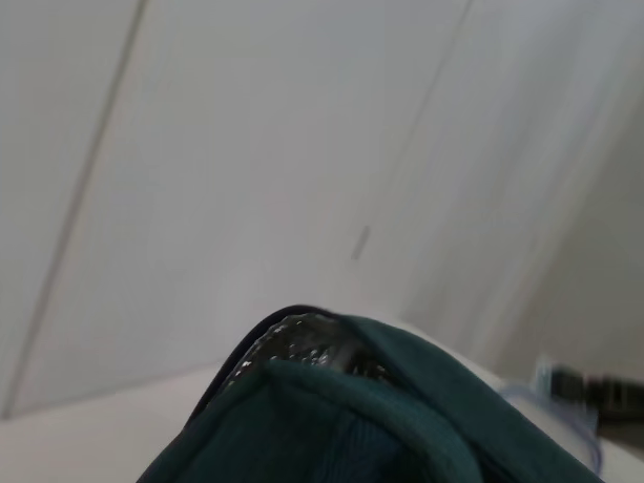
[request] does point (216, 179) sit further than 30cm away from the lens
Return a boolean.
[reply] true
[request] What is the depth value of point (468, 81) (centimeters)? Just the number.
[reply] 72.3
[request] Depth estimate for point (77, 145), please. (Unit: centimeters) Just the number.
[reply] 35.2
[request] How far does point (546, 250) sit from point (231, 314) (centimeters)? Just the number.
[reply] 111.0
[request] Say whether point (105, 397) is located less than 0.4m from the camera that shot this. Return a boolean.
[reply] false
